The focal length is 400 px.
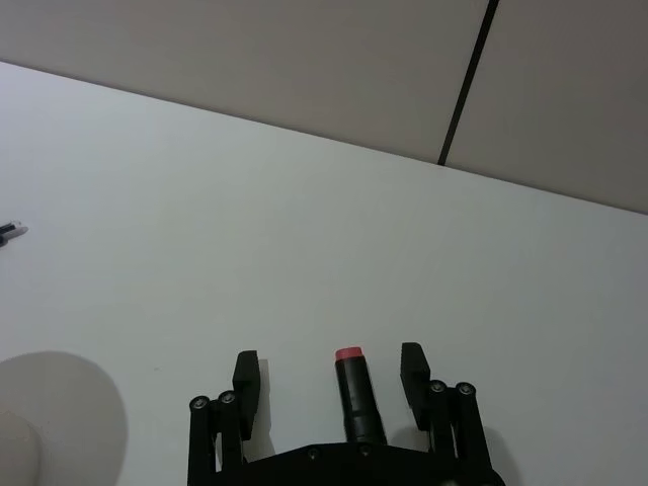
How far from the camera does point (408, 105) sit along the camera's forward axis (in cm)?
24.4

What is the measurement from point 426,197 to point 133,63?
9.28 inches

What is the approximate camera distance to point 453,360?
0.215 m

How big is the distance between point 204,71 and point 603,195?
0.277 meters

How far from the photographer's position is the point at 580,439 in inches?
7.59

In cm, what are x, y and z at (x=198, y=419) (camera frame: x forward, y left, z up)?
(13.8, 4.2, -6.1)

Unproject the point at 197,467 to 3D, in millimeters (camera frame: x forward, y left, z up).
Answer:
(119, 37, -68)

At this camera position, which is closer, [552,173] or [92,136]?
[552,173]

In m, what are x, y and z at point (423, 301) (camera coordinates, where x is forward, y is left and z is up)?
(0.233, -0.060, -0.034)

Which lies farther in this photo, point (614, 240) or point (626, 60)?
point (614, 240)

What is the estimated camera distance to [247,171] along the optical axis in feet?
0.917

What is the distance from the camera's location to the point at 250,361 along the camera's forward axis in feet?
0.547

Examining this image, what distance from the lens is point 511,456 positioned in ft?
0.617

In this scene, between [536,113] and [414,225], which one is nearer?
[536,113]

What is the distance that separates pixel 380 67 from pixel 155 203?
170 mm

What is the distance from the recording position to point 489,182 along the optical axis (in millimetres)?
268

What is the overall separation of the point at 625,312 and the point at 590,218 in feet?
0.202

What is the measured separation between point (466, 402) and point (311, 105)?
20.7 cm

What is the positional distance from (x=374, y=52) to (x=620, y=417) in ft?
0.758

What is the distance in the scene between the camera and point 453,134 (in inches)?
9.85

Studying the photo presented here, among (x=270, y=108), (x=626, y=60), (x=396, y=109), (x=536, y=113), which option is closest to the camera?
(x=626, y=60)

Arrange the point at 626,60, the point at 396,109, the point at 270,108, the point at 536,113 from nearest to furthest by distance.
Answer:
the point at 626,60, the point at 536,113, the point at 396,109, the point at 270,108

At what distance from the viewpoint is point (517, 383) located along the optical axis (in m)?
0.208
